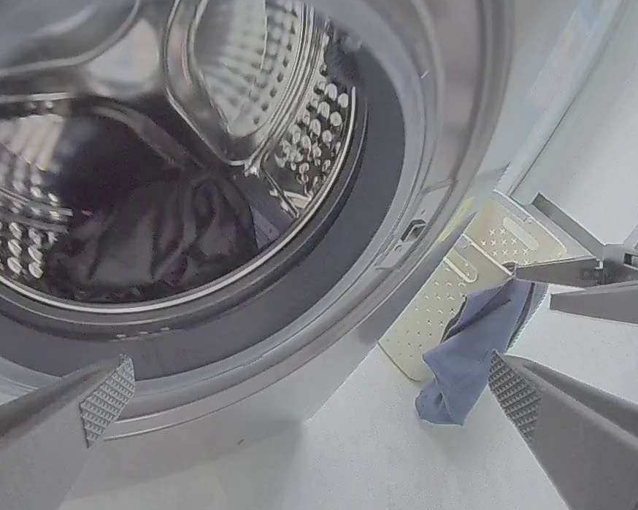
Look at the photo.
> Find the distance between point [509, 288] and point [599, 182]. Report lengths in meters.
Best guess: 1.889 metres.
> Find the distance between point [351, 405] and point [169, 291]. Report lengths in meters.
Best guess: 0.497 metres.
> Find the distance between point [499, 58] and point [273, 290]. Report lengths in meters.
Best guess: 0.271 metres.
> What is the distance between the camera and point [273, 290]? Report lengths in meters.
0.361 metres, roughly.
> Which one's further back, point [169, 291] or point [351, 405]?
It's point [351, 405].
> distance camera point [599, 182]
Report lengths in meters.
Looks like 1.888 metres.
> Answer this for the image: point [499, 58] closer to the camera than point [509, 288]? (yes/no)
yes
